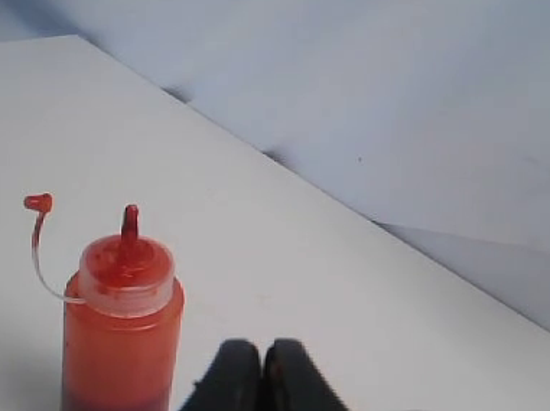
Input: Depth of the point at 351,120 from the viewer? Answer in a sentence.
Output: The depth is 0.818 metres.
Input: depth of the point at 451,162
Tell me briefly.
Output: Estimated at 0.742 metres.
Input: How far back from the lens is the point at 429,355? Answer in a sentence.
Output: Its depth is about 0.658 metres.
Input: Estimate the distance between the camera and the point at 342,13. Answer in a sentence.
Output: That's 0.779 metres.
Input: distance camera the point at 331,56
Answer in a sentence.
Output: The point at 331,56 sits about 0.810 metres away.
